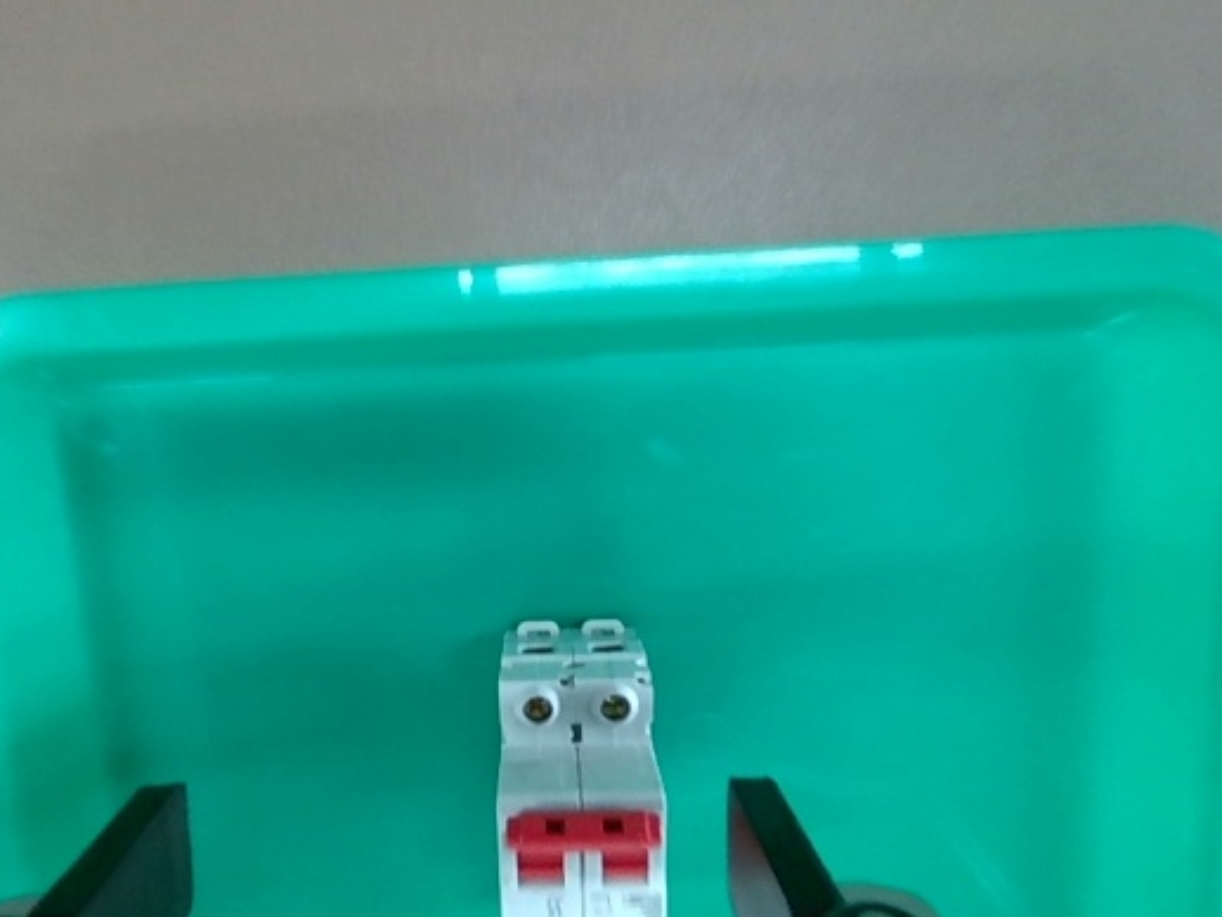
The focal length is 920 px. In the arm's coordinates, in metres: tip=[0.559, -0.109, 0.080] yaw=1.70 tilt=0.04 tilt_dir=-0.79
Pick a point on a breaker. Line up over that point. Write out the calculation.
Breaker: pixel (577, 778)
Where the gripper would land: (487, 637)
Gap right in the image ≈ 0.022 m
Gap up in the image ≈ -0.014 m
Image right, in the arm's axes = (cos(yaw), sin(yaw)) = (cos(1.70), sin(1.70)) = (-0.129, 0.992)
Image up, in the arm's axes = (-sin(yaw), cos(yaw)) = (-0.992, -0.129)
Move = gap right × image right + gap up × image up = 0.022 × (-0.129, 0.992) + (-0.014) × (-0.992, -0.129) = (0.011, 0.024) m
Target = tip + move = (0.559, -0.109) + (0.011, 0.024) = (0.570, -0.085) m
Length of the move = √(0.011² + 0.024²) = 0.026 m
Lined up before the move (within 0.02 m)? 0.026 ≥ 0.02, so no
